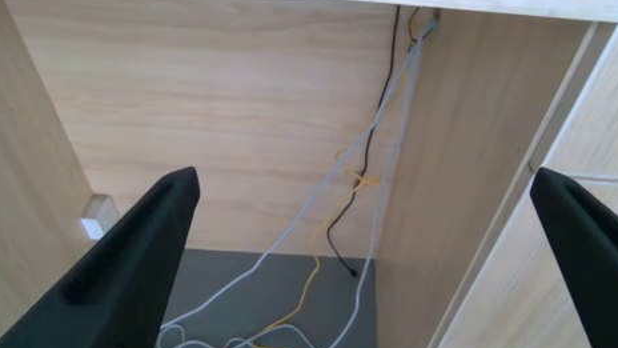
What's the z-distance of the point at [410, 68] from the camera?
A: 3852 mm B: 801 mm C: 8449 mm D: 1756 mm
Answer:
B
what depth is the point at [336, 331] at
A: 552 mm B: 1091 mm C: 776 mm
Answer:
B
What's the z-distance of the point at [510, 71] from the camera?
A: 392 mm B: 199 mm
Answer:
A
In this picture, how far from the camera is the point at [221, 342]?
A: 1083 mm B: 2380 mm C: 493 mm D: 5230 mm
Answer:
A
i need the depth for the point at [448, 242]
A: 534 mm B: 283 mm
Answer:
A
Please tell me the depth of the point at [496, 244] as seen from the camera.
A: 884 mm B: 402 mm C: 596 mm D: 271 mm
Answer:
B
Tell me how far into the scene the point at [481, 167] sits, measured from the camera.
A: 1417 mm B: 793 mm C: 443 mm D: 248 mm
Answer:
C
